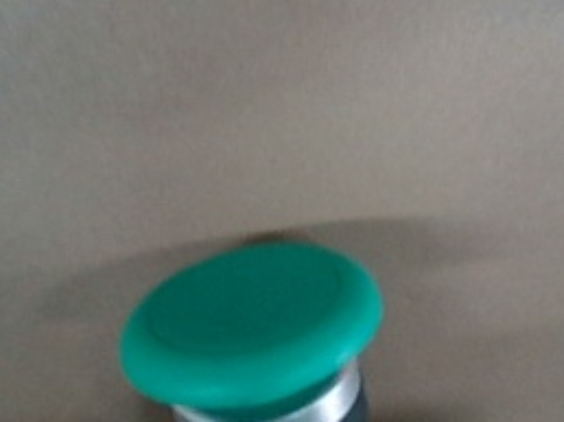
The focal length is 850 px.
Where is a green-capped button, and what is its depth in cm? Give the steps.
Pixel: (245, 331)
Edges: (125, 330), (374, 330)
Span in the image = 374 - 125 = 249 px
Real span: about 3.7 cm
Distance = focal length * real span / span in the image = 850 * 3.7 / 249 = 12.6 cm
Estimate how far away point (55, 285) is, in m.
0.149
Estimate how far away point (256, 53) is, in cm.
13.9
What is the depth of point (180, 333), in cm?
12.4
